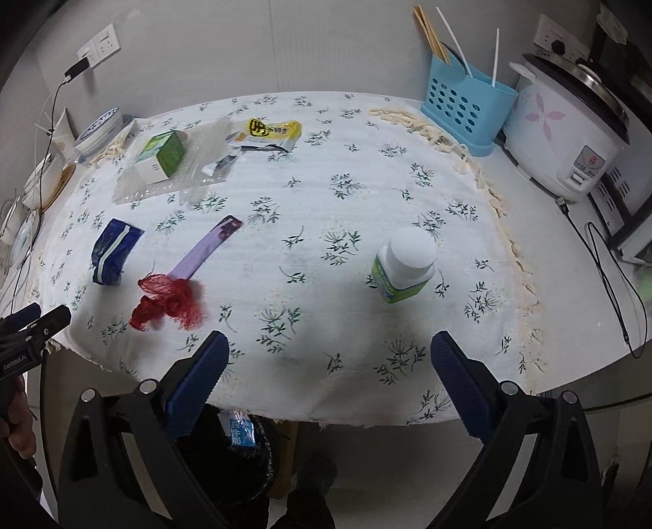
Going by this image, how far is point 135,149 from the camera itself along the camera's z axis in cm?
37.0

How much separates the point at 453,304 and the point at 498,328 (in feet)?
0.193

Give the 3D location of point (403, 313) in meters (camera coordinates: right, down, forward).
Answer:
(0.065, 0.044, 0.220)

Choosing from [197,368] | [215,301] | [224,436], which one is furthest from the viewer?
[224,436]

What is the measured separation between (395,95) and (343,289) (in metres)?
0.442

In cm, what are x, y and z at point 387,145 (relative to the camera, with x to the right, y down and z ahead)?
(8.3, -17.9, 33.9)

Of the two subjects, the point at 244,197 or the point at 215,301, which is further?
the point at 244,197

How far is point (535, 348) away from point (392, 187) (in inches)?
10.14

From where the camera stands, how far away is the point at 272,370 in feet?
0.644

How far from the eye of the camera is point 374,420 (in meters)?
0.180

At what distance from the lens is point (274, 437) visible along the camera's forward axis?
35.9 centimetres

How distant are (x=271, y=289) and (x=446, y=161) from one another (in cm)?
30.5

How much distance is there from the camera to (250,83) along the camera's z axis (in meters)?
0.410

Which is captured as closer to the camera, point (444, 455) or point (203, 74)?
point (203, 74)

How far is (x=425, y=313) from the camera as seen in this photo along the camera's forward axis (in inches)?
8.66

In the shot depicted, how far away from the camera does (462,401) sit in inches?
2.88

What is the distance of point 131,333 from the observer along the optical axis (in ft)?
0.667

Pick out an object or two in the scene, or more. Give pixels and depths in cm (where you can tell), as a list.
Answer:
- small white-capped bottle (404, 265): 17.2 cm
- rice cooker (567, 134)
- blue perforated holder (465, 106): 29.7 cm
